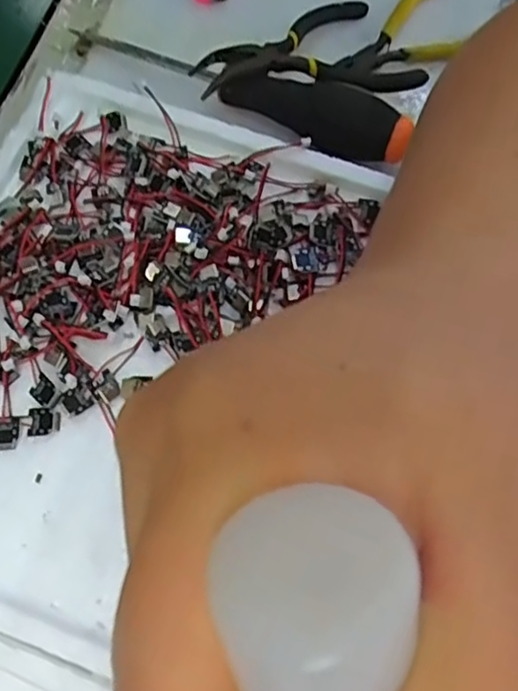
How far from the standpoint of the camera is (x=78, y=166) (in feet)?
1.046

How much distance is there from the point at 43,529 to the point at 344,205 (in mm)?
203

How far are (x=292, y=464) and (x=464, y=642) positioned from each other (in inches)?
1.15

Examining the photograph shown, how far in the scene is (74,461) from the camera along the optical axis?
0.273 meters

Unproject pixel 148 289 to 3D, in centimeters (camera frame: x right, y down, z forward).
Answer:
(-5.0, -2.5, 28.8)

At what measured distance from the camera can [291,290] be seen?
30.0 cm

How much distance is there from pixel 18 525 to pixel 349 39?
318 mm

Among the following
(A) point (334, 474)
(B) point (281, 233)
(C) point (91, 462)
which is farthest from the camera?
(B) point (281, 233)

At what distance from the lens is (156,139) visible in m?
0.333

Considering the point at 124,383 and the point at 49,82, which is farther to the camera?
the point at 49,82

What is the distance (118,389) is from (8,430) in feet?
0.163

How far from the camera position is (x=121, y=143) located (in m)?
0.325

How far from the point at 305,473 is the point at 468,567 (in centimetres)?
2.4

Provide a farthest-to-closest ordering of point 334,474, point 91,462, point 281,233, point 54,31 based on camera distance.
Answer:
1. point 54,31
2. point 281,233
3. point 91,462
4. point 334,474

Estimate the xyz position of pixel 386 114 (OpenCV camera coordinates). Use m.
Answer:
(0.064, -0.117, 0.328)

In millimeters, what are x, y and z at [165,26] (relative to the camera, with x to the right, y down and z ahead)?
(-56, -189, 383)

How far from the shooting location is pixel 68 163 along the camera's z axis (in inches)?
12.54

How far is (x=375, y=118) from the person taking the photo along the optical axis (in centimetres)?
33.0

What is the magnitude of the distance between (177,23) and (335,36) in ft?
0.306

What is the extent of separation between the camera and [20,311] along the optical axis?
0.285 metres

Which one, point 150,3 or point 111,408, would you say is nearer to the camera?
point 111,408

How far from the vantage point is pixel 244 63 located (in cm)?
33.5

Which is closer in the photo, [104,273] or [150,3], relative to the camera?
[104,273]
